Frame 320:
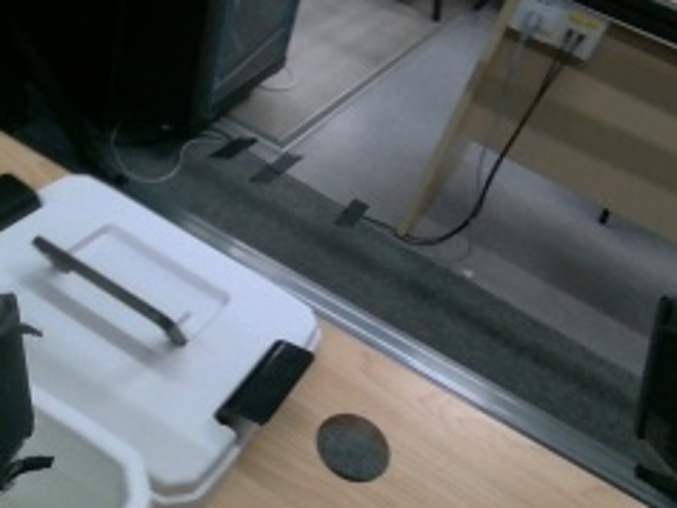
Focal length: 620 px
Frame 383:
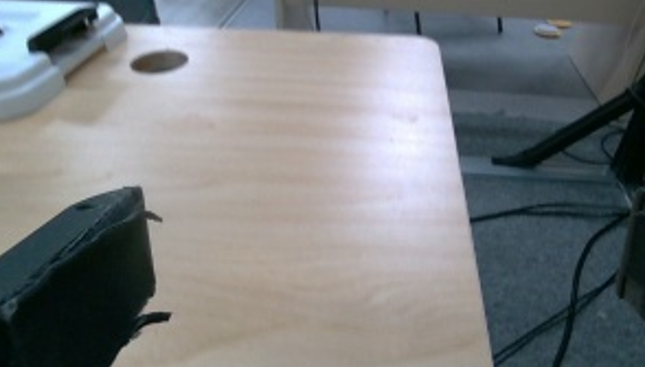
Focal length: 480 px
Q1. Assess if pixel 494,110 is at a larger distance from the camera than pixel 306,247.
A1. yes

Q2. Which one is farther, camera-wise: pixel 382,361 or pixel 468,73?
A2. pixel 468,73

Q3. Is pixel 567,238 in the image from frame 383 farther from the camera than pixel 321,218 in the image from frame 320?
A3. no

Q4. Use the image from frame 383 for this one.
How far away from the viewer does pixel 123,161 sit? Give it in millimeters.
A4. 309

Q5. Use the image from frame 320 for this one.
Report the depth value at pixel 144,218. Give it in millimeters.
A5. 456

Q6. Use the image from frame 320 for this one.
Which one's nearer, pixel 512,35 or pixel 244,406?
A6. pixel 244,406

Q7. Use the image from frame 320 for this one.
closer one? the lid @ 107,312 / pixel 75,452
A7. pixel 75,452

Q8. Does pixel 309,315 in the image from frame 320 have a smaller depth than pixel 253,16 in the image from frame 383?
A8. yes

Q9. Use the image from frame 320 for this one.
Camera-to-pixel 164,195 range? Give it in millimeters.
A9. 1512

